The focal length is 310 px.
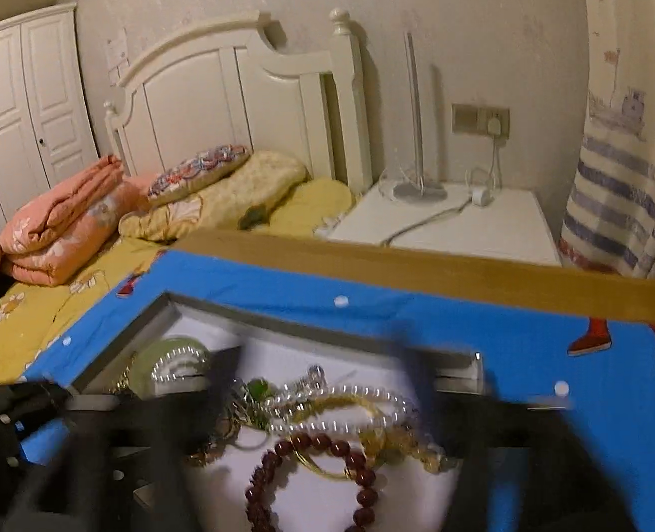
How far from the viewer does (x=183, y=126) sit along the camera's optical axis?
1168mm

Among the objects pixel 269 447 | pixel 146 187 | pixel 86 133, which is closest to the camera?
pixel 269 447

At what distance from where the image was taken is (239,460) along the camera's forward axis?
0.167 m

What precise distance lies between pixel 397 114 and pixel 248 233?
67.3cm

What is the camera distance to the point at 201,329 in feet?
0.908

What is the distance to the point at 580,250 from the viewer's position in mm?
492

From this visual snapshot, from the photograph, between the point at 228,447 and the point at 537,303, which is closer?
the point at 228,447

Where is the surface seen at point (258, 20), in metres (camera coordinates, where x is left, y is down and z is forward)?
(0.221, -0.791, 0.751)

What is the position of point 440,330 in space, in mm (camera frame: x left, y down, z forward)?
(-91, 53, 236)

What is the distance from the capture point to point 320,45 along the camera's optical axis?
80.5 centimetres

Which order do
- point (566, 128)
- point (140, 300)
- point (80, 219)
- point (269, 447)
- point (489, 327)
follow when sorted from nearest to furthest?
point (269, 447) < point (489, 327) < point (140, 300) < point (566, 128) < point (80, 219)

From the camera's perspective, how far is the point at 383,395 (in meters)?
0.194

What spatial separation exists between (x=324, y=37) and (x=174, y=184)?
65.9 centimetres

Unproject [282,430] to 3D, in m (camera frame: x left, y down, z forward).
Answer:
(0.029, 0.107, 0.179)

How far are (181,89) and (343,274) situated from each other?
1.232 metres

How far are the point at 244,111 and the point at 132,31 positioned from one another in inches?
37.46

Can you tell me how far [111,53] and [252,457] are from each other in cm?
205.8

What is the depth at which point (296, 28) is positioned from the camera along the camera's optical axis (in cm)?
79.5

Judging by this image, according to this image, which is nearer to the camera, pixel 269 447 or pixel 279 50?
pixel 269 447

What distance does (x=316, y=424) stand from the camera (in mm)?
185

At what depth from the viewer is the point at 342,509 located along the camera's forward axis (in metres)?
0.136

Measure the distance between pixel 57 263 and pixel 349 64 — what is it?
3.549ft
